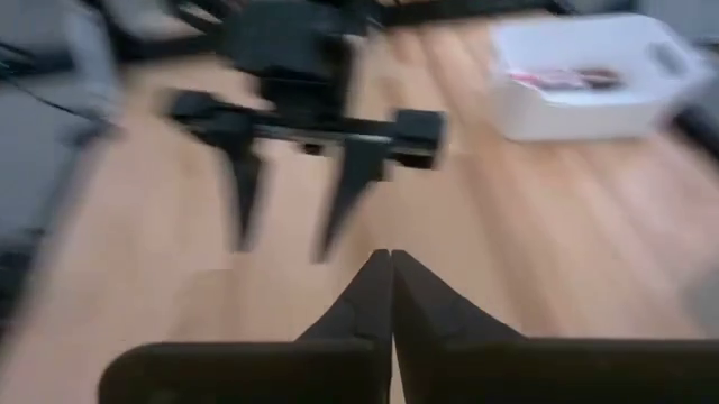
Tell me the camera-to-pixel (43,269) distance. 364 millimeters
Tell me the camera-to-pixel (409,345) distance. 80 millimeters
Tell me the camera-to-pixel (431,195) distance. 391 millimeters
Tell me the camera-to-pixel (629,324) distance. 298 millimeters
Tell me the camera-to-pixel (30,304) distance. 341 millimeters
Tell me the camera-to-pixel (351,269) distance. 344 millimeters
